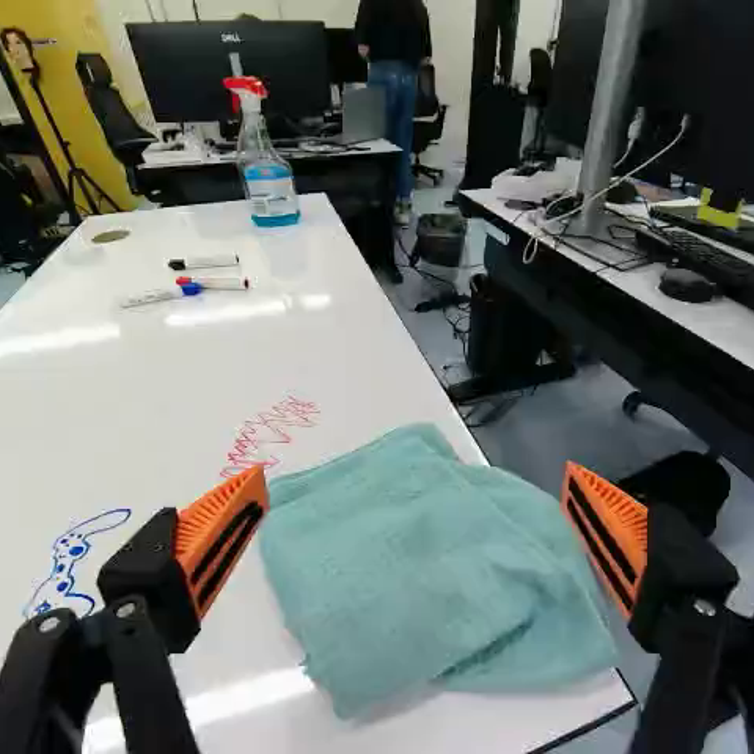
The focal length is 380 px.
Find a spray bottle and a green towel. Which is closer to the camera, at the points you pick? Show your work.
Spray bottle: at (272, 189), depth ≈ 81.4 cm
Green towel: at (428, 567), depth ≈ 25.0 cm
Compare the depths: 25.0 < 81.4
Answer: green towel
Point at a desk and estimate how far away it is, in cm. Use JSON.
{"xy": [522, 225], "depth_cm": 85.7}
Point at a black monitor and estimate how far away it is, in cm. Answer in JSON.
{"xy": [193, 76], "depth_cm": 153.8}
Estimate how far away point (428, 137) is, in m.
4.216
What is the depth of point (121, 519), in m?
0.307
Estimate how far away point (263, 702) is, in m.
0.215
